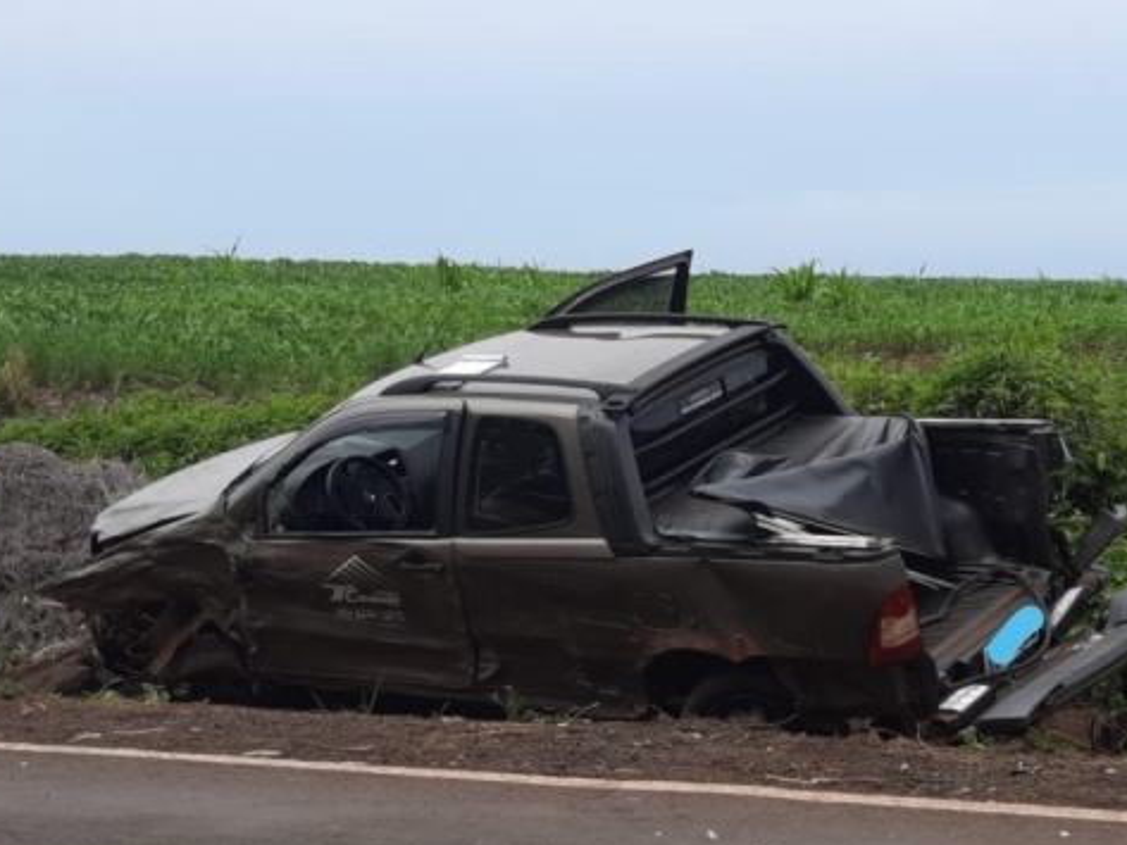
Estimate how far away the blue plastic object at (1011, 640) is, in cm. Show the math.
Edge pixels: (987, 666), (1043, 610)
True size ≈ 32.8 cm
Size in pixels = √((1043 - 987)² + (666 - 610)²) = 79 px
Focal length ≈ 2150 px
Distance from the camera = focal length × true size / size in pixels = 2150 × 32.8 / 79 = 892.7 cm
